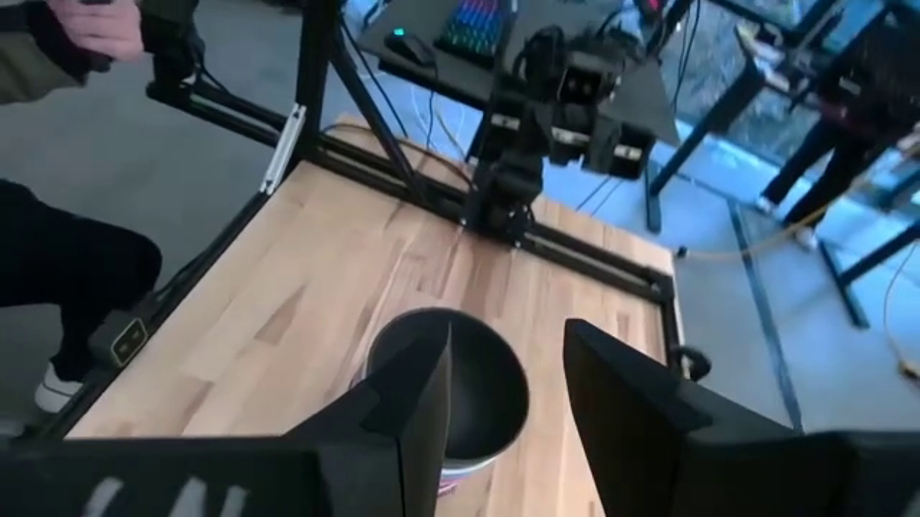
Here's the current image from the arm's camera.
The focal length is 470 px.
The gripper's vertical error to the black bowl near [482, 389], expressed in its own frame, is 22.0 centimeters down.
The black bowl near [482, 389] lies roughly 35.7 centimeters from the fingertips.
